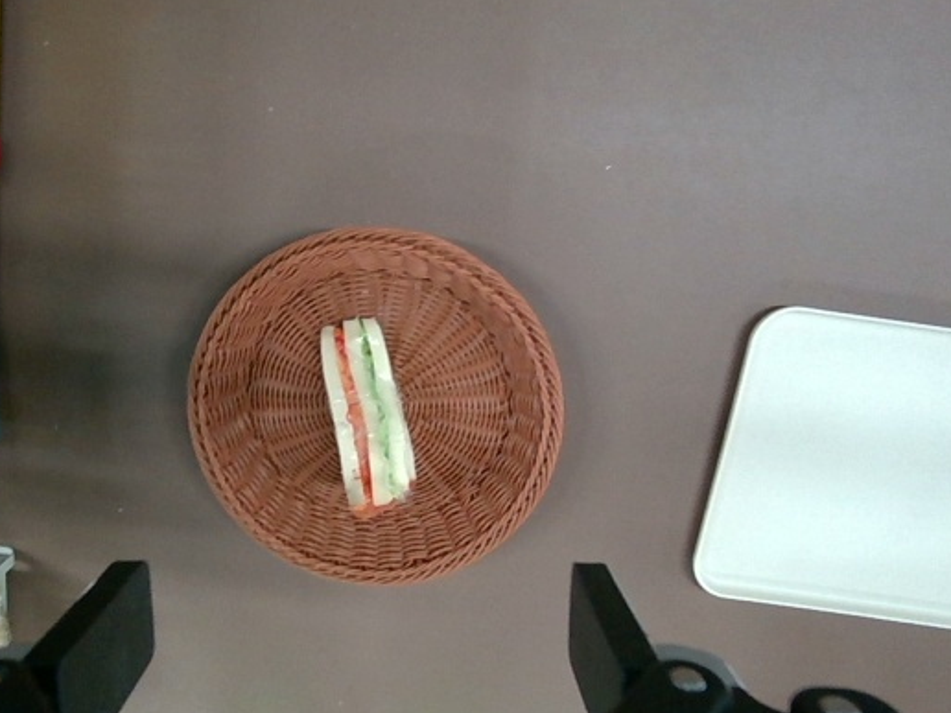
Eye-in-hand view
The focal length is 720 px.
depth from camera for the sandwich
Report lengths in centimeters. Answer in a sentence.
The depth of the sandwich is 52.2cm.

Identify whether the sandwich is left or right of the gripper in the image. Answer in a sentence.
With the gripper as reference, the sandwich sits to the left.

